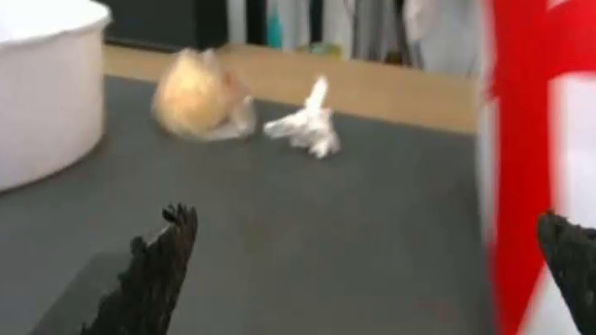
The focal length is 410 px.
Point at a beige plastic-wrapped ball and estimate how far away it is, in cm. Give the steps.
Location: (196, 94)
Endpoints: (164, 74), (227, 116)
Apparent size = sqrt((227 - 164)**2 + (116 - 74)**2) = 76 px
Actual size ~ 7.6 cm
Distance from the camera = focal length * actual size / apparent size = 410 * 7.6 / 76 = 41.0 cm
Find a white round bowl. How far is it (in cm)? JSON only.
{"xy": [17, 113], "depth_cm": 30.4}
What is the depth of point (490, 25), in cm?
20.1
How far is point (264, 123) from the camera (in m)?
0.464
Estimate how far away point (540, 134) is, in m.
0.172
